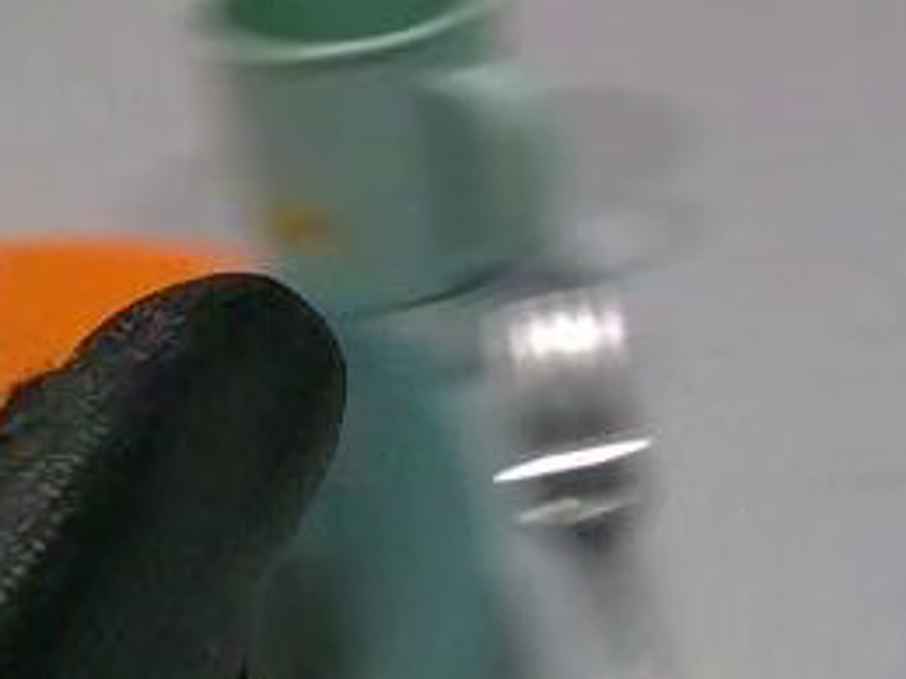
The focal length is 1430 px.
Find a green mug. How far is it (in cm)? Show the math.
Pixel: (390, 134)
Edge pixels: (235, 162), (530, 86)
Size in pixels = √((530 − 235)² + (162 − 86)²) = 305 px
True size ≈ 7.5 cm
Depth = focal length × true size / size in pixels = 1430 × 7.5 / 305 = 35.2 cm
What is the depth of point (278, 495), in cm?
9.0
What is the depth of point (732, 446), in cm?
31.9
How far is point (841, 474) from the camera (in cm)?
30.8
